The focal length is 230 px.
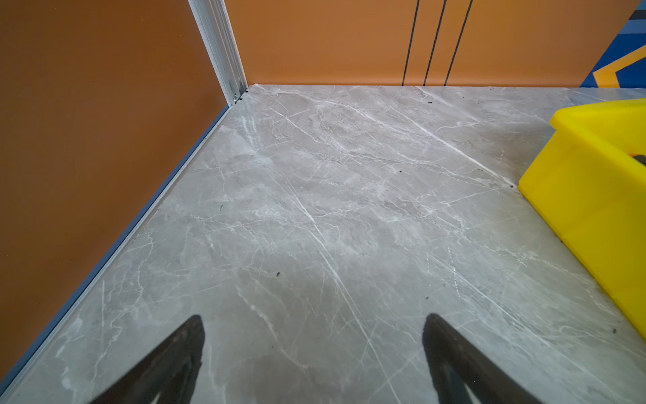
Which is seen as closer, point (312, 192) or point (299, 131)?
point (312, 192)

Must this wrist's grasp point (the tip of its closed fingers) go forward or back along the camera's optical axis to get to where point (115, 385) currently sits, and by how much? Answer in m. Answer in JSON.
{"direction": "back", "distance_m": 0.034}

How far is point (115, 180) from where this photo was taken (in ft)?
0.936

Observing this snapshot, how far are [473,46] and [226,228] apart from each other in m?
0.455

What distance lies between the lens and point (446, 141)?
0.293m

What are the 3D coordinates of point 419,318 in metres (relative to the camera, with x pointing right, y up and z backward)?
(0.077, -0.085, -0.171)

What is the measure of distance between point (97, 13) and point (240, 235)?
0.924 feet

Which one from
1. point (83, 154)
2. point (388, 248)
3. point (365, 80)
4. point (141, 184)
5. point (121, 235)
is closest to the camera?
point (388, 248)

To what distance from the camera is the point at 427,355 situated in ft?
0.311

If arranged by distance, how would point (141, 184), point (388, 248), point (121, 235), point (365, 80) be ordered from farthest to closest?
point (365, 80) > point (141, 184) > point (121, 235) > point (388, 248)

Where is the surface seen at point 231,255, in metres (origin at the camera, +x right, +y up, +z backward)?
(-0.082, -0.051, -0.217)

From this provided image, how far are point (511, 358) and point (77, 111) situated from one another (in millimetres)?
440

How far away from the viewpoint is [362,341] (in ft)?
0.541

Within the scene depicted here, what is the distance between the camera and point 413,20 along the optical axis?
36.0cm

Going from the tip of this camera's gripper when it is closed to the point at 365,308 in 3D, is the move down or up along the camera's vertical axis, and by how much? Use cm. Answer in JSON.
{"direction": "down", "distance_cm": 3.0}

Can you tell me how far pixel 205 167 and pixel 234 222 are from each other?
0.347 ft

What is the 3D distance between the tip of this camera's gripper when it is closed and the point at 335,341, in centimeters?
8.8

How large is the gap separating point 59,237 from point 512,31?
0.643 metres

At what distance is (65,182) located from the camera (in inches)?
9.44

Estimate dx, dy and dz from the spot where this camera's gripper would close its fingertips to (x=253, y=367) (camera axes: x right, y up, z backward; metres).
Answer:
(-0.044, -0.061, -0.067)

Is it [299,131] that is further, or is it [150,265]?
[299,131]

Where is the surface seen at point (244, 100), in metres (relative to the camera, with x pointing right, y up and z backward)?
(-0.132, 0.166, -0.411)

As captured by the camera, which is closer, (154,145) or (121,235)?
(121,235)

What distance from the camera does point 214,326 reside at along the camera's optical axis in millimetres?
179

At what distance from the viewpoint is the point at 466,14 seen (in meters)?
0.342

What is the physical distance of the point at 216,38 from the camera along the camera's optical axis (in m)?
0.411

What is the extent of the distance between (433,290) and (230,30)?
0.497 metres
